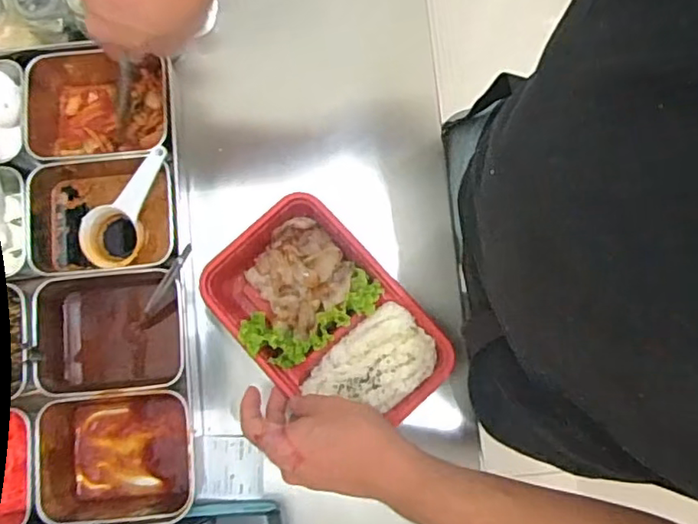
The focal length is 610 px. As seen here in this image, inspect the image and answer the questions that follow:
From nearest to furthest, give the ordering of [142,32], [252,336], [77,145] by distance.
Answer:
[142,32] → [252,336] → [77,145]

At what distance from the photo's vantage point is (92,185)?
568 millimetres

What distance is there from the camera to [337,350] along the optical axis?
1.769 feet

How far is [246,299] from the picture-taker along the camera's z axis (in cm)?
57.7

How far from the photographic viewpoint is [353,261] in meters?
0.57

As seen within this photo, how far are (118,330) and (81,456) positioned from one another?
0.12 meters

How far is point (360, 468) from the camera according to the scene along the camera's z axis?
42.2 cm

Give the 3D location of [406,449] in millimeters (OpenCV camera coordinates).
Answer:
(40, 131, 424)

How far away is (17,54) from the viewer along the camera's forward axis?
55.9 centimetres

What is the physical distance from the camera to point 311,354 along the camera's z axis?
1.740ft

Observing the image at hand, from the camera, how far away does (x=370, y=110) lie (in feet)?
2.92

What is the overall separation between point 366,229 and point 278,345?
0.58 meters

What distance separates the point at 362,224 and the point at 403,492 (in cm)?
72.1

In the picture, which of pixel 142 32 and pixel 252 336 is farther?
pixel 252 336

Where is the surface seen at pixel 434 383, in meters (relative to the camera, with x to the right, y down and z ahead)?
(0.075, 0.107, 0.535)

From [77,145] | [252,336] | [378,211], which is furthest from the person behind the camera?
[378,211]

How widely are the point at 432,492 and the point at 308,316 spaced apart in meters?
0.21

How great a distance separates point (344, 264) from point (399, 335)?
0.09 meters

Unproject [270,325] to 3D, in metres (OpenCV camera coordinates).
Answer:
(-0.073, 0.059, 0.563)

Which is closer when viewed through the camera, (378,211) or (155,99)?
(155,99)

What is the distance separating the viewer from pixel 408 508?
1.322 feet

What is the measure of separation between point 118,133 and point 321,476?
37.4 cm

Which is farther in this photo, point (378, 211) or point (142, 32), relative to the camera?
point (378, 211)
